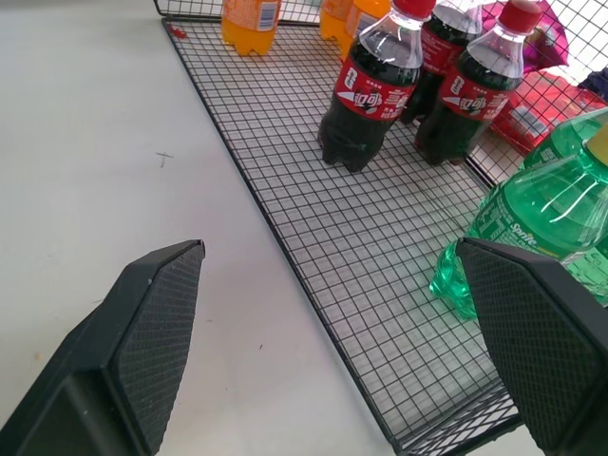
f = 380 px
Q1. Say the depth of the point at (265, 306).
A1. 25.3 centimetres.

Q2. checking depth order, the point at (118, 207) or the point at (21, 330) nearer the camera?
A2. The point at (21, 330).

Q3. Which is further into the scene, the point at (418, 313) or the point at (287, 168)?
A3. The point at (287, 168).

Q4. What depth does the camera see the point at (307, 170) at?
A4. 34.5 centimetres.

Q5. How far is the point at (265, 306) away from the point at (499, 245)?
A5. 18.5 centimetres.

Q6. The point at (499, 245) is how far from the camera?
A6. 8.9 centimetres.

